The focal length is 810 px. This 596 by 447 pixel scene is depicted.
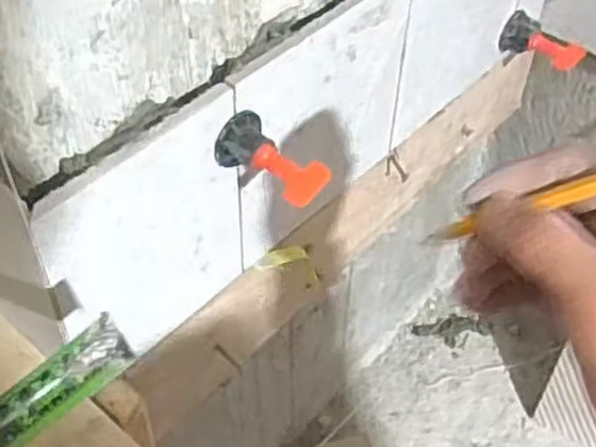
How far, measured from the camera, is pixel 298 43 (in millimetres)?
427

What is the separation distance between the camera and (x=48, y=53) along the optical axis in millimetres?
336

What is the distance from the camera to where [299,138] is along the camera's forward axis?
1.566 feet

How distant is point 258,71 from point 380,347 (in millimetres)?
548

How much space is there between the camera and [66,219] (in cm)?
35.6

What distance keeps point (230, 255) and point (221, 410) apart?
0.766 feet

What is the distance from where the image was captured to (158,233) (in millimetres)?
419

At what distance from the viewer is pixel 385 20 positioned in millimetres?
483

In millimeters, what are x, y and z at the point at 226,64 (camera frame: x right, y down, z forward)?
(-38, -83, 422)

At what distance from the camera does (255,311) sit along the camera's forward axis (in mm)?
552

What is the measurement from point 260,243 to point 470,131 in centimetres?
27.2

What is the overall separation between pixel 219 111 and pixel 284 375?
37.7 centimetres

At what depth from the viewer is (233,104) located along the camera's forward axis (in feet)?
1.337

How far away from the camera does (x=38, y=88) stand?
13.44 inches

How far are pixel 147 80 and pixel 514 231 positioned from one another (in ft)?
0.622

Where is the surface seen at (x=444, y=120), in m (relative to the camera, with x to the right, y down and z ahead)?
(0.114, -0.080, 0.642)

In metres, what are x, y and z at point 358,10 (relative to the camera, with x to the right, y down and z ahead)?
(0.033, -0.119, 0.457)
